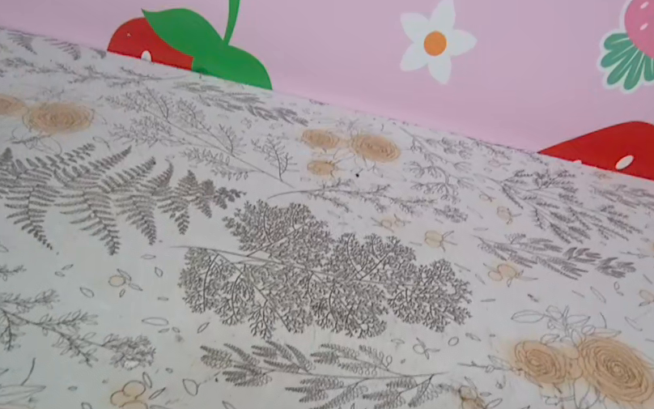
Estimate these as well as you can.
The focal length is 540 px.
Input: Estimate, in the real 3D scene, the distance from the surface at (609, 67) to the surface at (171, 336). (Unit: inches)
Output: Approximately 15.9 in
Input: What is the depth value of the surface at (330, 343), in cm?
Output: Approximately 25.2 cm
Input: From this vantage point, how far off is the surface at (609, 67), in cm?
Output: Approximately 45.4 cm
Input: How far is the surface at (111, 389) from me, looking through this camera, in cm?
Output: Approximately 21.5 cm
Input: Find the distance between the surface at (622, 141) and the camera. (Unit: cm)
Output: Approximately 48.0 cm
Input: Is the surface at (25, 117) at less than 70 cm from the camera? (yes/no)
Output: Yes
